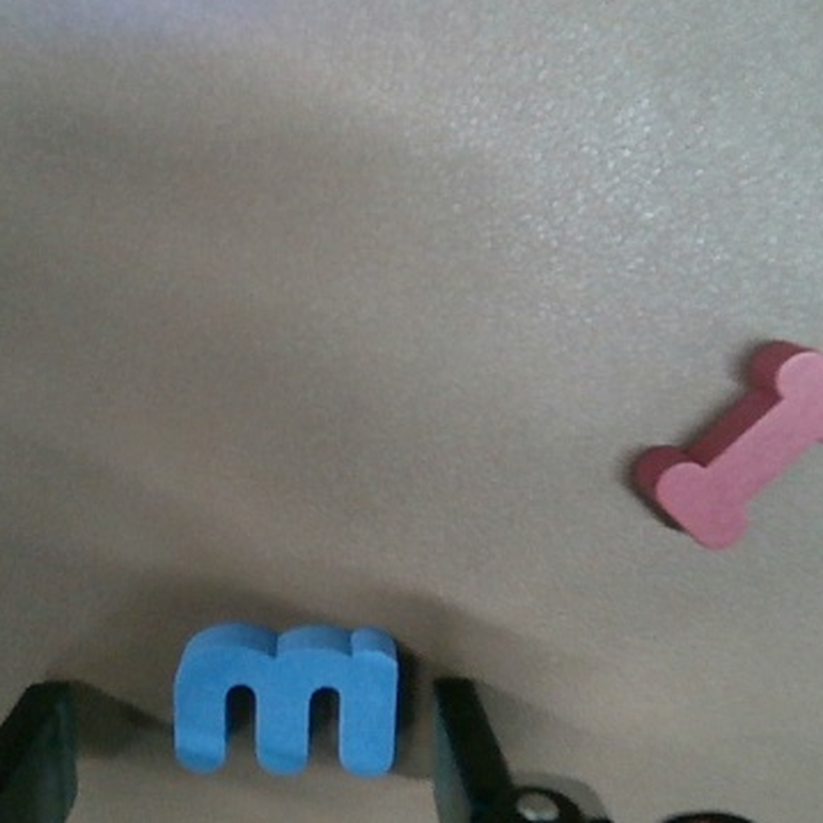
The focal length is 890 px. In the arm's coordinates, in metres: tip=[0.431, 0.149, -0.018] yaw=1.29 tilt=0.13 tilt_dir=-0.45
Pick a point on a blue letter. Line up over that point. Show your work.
Blue letter: pixel (285, 698)
Spot straight below the gripper: (251, 716)
Gap right in the image: about 0.007 m
Gap up in the image: about 0.016 m
Image right, in the arm's axes = (cos(yaw), sin(yaw)) = (cos(1.29), sin(1.29)) = (0.277, 0.961)
Image up, in the arm's axes = (-sin(yaw), cos(yaw)) = (-0.961, 0.277)
Move = gap right * image right + gap up * image up = 0.007 * (0.277, 0.961) + 0.016 * (-0.961, 0.277) = (-0.013, 0.011) m
New position = tip + move = (0.431, 0.149) + (-0.013, 0.011) = (0.418, 0.160) m
Distance to move = sqrt((-0.013)^2 + 0.011^2) = 0.017 m
Lined up already (within 0.02 m)? 0.017 < 0.02, so yes
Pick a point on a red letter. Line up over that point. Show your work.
Red letter: pixel (748, 445)
Spot straight below the gripper: (251, 716)
Gap right in the image: about 0.077 m
Gap up in the image: about 0.058 m
Image right, in the arm's axes = (cos(yaw), sin(yaw)) = (cos(1.29), sin(1.29)) = (0.277, 0.961)
Image up, in the arm's axes = (-sin(yaw), cos(yaw)) = (-0.961, 0.277)
Move = gap right * image right + gap up * image up = 0.077 * (0.277, 0.961) + 0.058 * (-0.961, 0.277) = (-0.034, 0.090) m
New position = tip + move = (0.431, 0.149) + (-0.034, 0.090) = (0.397, 0.239) m
Distance to move = sqrt((-0.034)^2 + 0.090^2) = 0.096 m
Lined up already (within 0.02 m)? 0.096 >= 0.02, so no
